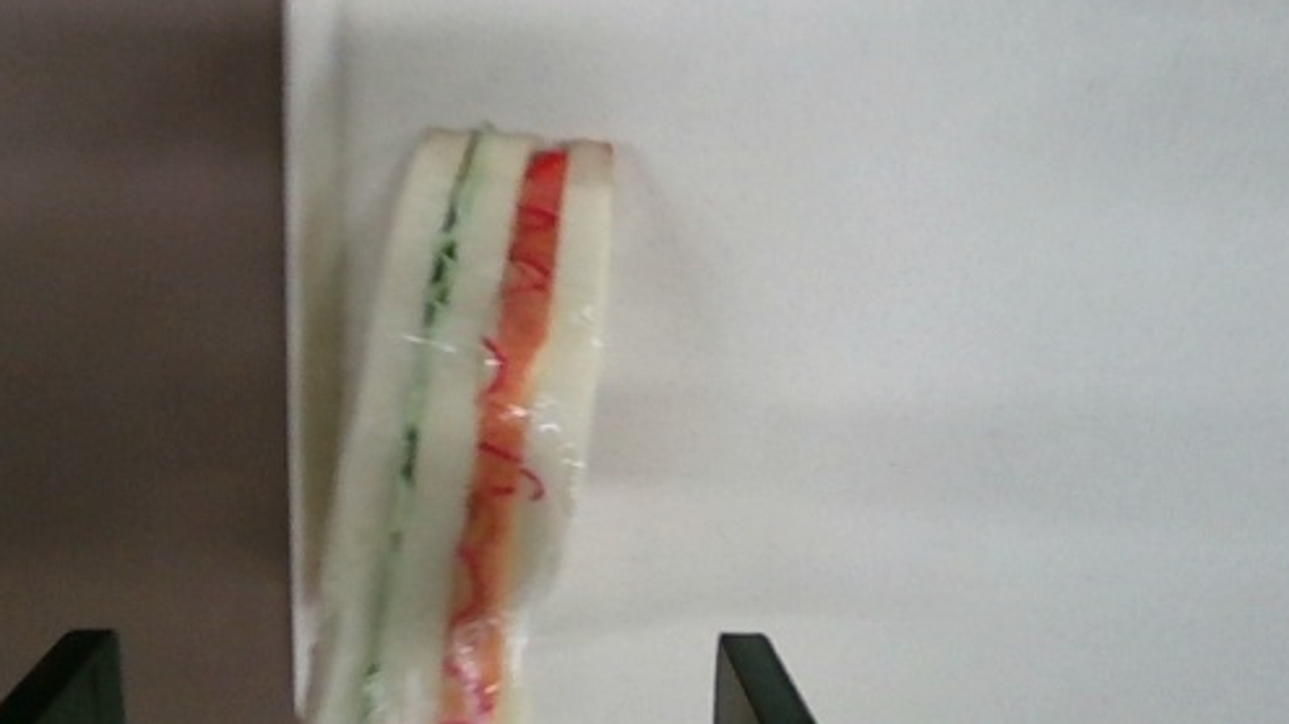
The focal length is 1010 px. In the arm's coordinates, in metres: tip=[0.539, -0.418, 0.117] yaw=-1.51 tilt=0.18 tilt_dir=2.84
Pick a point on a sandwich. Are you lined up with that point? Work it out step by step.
Sandwich: at (454, 514)
Spot straight below the gripper: (451, 527)
Gap right in the image ≈ 0.000 m
Gap up in the image ≈ 0.002 m
Image right, in the arm's axes = (cos(yaw), sin(yaw)) = (cos(-1.51), sin(-1.51)) = (0.061, -0.998)
Image up, in the arm's axes = (-sin(yaw), cos(yaw)) = (0.998, 0.061)
Move = gap right * image right + gap up * image up = 0.000 * (0.061, -0.998) + 0.002 * (0.998, 0.061) = (0.002, 0.000) m
New position = tip + move = (0.539, -0.418) + (0.002, 0.000) = (0.541, -0.418) m
Length of the move = sqrt(0.002^2 + 0.000^2) = 0.002 m
Lined up (within 0.02 m)? 0.002 < 0.02, so yes
